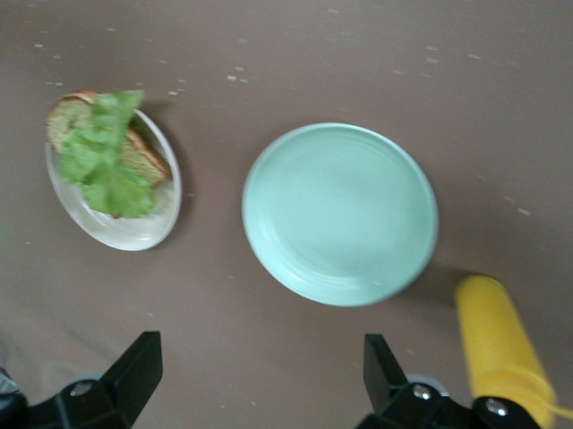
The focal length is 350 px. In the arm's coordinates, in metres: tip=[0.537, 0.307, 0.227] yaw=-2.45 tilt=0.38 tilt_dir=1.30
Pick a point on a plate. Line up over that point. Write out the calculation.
Plate: pixel (341, 210)
Going straight down, the gripper lands at: (343, 204)
Offset right in the image ≈ -0.002 m
Offset up in the image ≈ -0.007 m
Image right, in the arm's axes = (cos(yaw), sin(yaw)) = (cos(-2.45), sin(-2.45)) = (-0.770, -0.638)
Image up, in the arm's axes = (-sin(yaw), cos(yaw)) = (0.638, -0.770)
Move = offset right × image right + offset up × image up = -0.002 × (-0.770, -0.638) + (-0.007) × (0.638, -0.770) = (-0.003, 0.007) m
New position = tip + move = (0.537, 0.307) + (-0.003, 0.007) = (0.534, 0.314) m
Distance to move = √((-0.003)² + 0.007²) = 0.008 m
Already lined up (within 0.02 m)? 0.008 < 0.02, so yes
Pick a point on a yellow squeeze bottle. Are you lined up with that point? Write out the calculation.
Yellow squeeze bottle: pixel (504, 365)
Going straight down, the gripper lands at: (343, 204)
Offset right in the image ≈ 0.137 m
Offset up in the image ≈ -0.069 m
Image right, in the arm's axes = (cos(yaw), sin(yaw)) = (cos(-2.45), sin(-2.45)) = (-0.770, -0.638)
Image up, in the arm's axes = (-sin(yaw), cos(yaw)) = (0.638, -0.770)
Move = offset right × image right + offset up × image up = 0.137 × (-0.770, -0.638) + (-0.069) × (0.638, -0.770) = (-0.150, -0.034) m
New position = tip + move = (0.537, 0.307) + (-0.150, -0.034) = (0.387, 0.273) m
Distance to move = √((-0.150)² + (-0.034)²) = 0.154 m
Lined up (within 0.02 m)? 0.154 ≥ 0.02, so no
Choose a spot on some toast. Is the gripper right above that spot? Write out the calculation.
Toast: pixel (70, 112)
Going straight down, the gripper lands at: (343, 204)
Offset right in the image ≈ -0.309 m
Offset up in the image ≈ 0.097 m
Image right, in the arm's axes = (cos(yaw), sin(yaw)) = (cos(-2.45), sin(-2.45)) = (-0.770, -0.638)
Image up, in the arm's axes = (-sin(yaw), cos(yaw)) = (0.638, -0.770)
Move = offset right × image right + offset up × image up = -0.309 × (-0.770, -0.638) + 0.097 × (0.638, -0.770) = (0.300, 0.122) m
New position = tip + move = (0.537, 0.307) + (0.300, 0.122) = (0.837, 0.429) m
Distance to move = √(0.300² + 0.122²) = 0.324 m
Lined up (within 0.02 m)? 0.324 ≥ 0.02, so no
